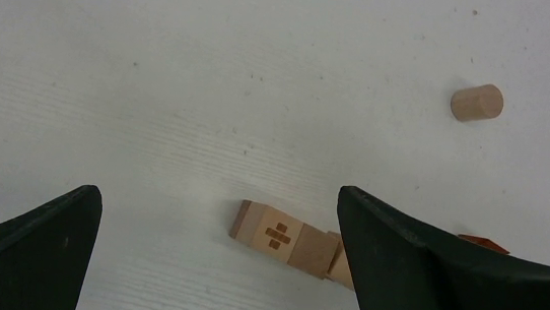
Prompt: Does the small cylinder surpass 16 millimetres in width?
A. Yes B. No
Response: A

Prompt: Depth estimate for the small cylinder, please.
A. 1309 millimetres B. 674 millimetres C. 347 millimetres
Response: C

